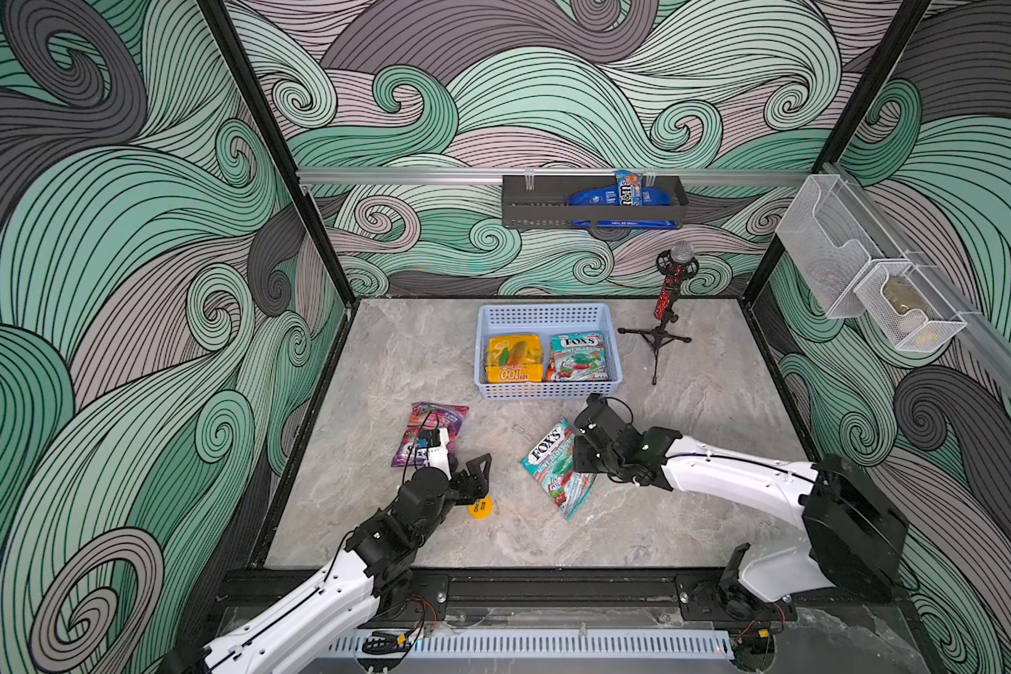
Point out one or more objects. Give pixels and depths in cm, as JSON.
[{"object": "small clear bin with contents", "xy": [913, 316], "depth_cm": 64.7}, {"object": "white slotted cable duct", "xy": [708, 644], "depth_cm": 70.5}, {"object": "blue package on shelf", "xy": [651, 196], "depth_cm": 94.5}, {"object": "small snack packet on shelf", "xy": [630, 183], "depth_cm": 92.5}, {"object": "red microphone on tripod", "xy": [680, 263], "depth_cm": 96.0}]
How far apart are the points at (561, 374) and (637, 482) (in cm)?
43.0
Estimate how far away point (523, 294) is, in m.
1.271
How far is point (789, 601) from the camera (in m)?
0.738
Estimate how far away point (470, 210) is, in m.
1.076
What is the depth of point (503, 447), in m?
0.938
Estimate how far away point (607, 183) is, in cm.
96.8
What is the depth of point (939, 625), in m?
0.698
